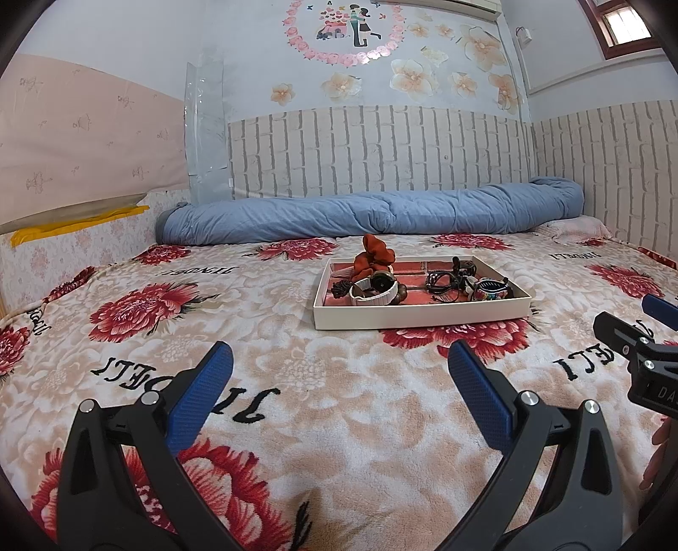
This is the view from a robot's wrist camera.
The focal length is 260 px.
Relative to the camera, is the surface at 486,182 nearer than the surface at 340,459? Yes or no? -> no
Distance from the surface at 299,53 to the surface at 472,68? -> 39.7 inches
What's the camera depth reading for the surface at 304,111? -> 47.0 inches
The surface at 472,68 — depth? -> 41.4 inches
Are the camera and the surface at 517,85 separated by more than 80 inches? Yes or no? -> no
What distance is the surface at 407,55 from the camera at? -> 41.9 inches
